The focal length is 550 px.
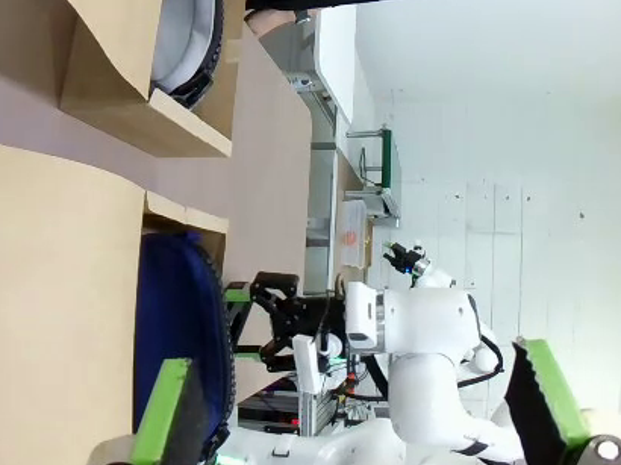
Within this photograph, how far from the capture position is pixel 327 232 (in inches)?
88.90

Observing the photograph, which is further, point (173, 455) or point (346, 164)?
point (346, 164)

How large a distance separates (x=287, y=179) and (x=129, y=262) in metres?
0.726

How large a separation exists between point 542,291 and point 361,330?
292.3 centimetres

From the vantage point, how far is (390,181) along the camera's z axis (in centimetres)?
237.3

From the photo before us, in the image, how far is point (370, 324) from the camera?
2.237ft

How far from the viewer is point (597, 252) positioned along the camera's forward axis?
3194 millimetres

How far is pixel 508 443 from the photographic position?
0.719 metres

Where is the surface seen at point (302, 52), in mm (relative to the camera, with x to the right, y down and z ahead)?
(-26, -519, 1528)

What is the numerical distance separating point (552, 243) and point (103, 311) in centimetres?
335.1

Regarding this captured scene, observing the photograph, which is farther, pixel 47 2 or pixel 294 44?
pixel 294 44

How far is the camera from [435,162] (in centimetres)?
346.1

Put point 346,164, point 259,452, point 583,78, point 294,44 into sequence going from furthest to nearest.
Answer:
point 583,78
point 346,164
point 294,44
point 259,452

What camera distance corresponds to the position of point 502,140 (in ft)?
11.141

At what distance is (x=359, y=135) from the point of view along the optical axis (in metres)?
2.361

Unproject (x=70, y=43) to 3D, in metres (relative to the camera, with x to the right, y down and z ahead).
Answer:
(-0.207, -0.161, 0.423)

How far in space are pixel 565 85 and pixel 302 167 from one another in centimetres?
274.0

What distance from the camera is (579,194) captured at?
128.52 inches

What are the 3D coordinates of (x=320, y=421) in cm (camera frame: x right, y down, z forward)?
(3.7, 77.3, 215.6)

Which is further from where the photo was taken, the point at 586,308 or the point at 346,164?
the point at 586,308

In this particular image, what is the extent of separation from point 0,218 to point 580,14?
3.093 m

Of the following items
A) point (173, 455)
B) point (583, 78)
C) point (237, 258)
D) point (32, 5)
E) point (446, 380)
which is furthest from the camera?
point (583, 78)

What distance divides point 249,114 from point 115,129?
1.337ft
